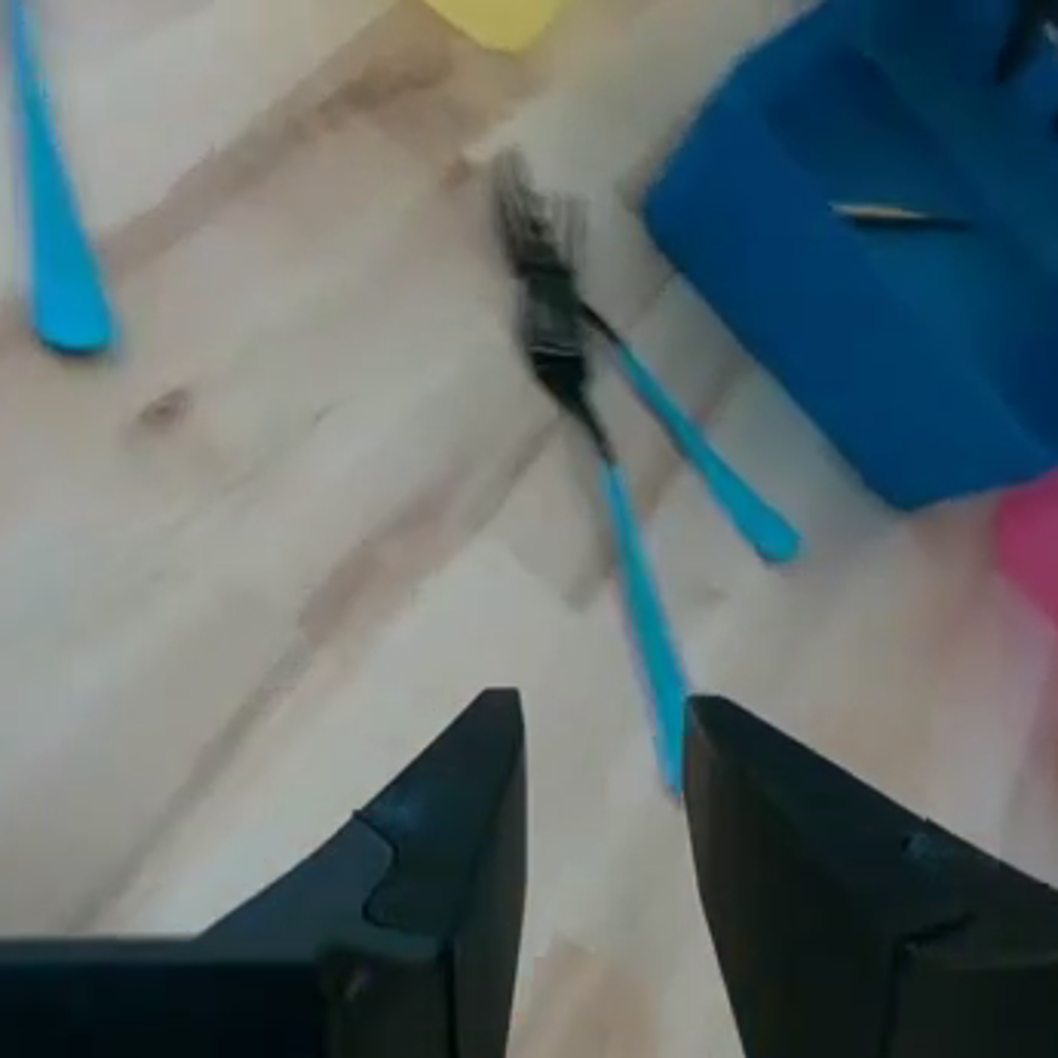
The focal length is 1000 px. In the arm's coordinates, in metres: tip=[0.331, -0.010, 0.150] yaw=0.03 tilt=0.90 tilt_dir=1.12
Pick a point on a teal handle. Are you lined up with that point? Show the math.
Teal handle: at (69, 286)
Spot straight below the gripper: (227, 877)
Error right in the image ≈ -0.062 m
Error up in the image ≈ 0.146 m
Image right, in the arm's axes = (cos(yaw), sin(yaw)) = (cos(0.03), sin(0.03)) = (1.000, 0.030)
Image up, in the arm's axes = (-sin(yaw), cos(yaw)) = (-0.030, 1.000)
Move = error right × image right + error up × image up = -0.062 × (1.000, 0.030) + 0.146 × (-0.030, 1.000) = (-0.066, 0.144) m
Goal = tip + move = (0.331, -0.010) + (-0.066, 0.144) = (0.265, 0.134) m
Length of the move = √((-0.066)² + 0.144²) = 0.158 m
Lined up (within 0.02 m)? 0.158 ≥ 0.02, so no
